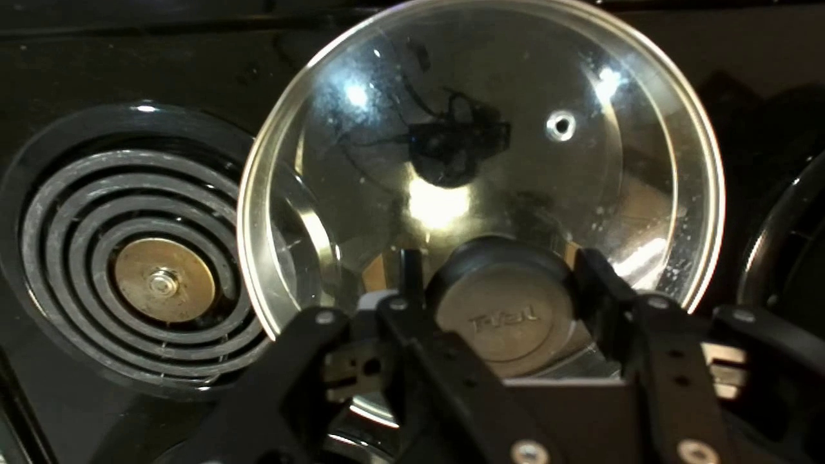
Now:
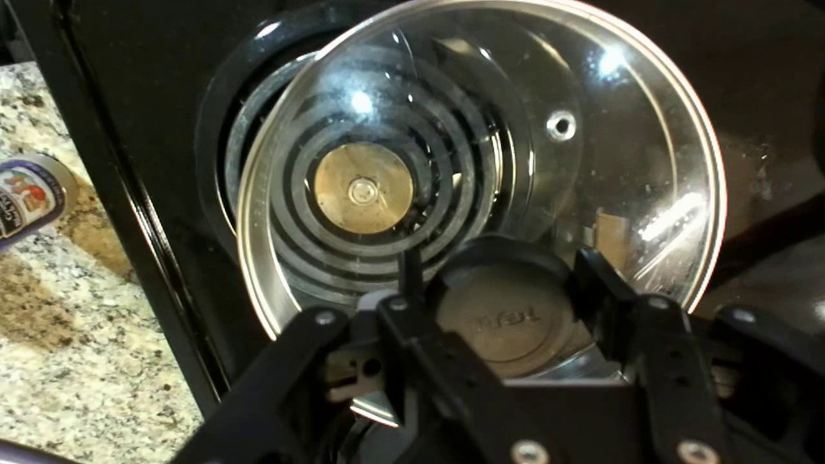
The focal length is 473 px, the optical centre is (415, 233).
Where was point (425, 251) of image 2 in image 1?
[230, 342]
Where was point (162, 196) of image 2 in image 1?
out of view
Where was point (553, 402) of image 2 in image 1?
on the gripper
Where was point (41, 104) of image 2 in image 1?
out of view
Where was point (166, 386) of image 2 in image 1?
hidden
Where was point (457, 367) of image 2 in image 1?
on the gripper
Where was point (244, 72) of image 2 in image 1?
[39, 162]
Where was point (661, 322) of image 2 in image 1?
on the gripper
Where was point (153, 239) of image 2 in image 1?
out of view
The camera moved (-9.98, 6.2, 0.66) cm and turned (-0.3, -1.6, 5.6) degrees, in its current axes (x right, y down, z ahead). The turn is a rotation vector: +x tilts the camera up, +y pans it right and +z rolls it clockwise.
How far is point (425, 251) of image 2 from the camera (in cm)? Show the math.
In image 1: (230, 342)
Lens distortion: small
Corrected for the turn = (230, 342) rotated by (0.3, 1.6, -5.6) degrees = (256, 355)
Disparity in x = 256 − 425 = -169 px
Pixels from centre = 256 − 415 = -159 px
Depth = (focal length × move right − pixels from centre × move ahead) ÷ disparity = (473 × (-9.98) − (-159) × 0.66) ÷ (-169) = (-4720.54 − (-104.94)) ÷ (-169) = -4615.6 ÷ (-169) = 27.3 cm
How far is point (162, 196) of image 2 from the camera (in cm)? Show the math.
In image 1: out of view, so can't triangulate
Estimated depth ≈ 26.6 cm
